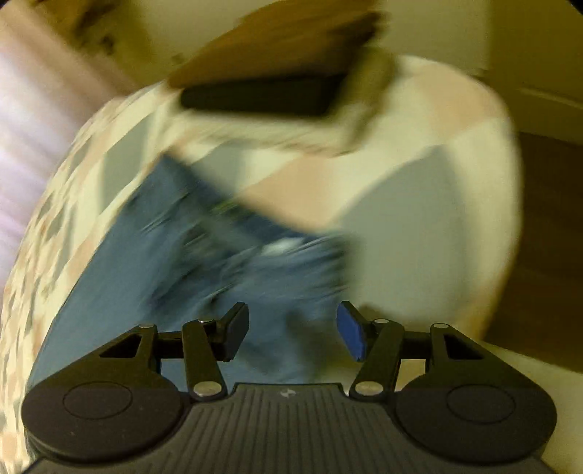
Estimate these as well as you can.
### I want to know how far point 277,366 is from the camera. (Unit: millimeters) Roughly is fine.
166 millimeters

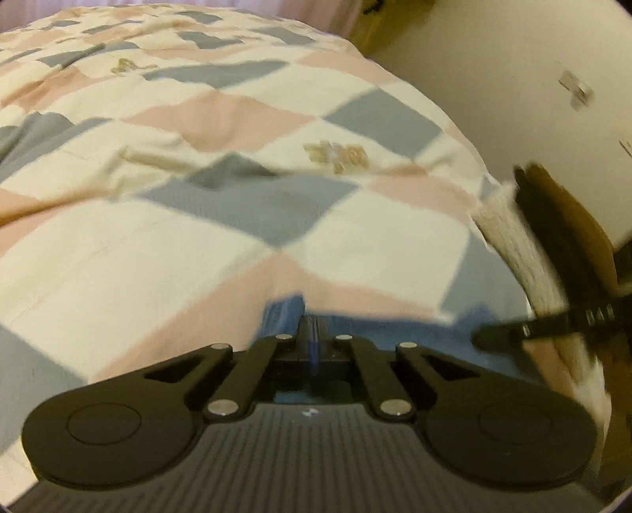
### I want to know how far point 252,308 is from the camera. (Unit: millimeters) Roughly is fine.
164 millimeters

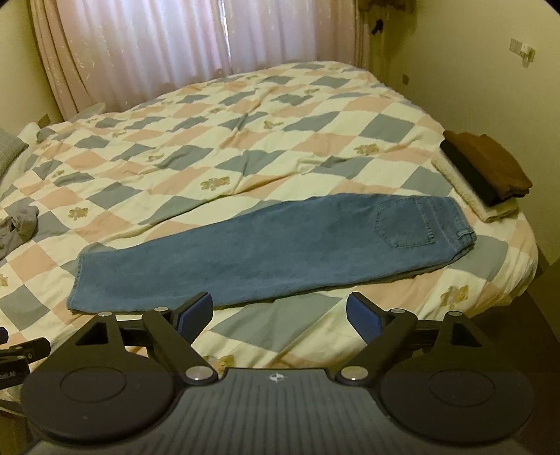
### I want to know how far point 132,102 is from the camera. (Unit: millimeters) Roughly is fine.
1641 millimeters

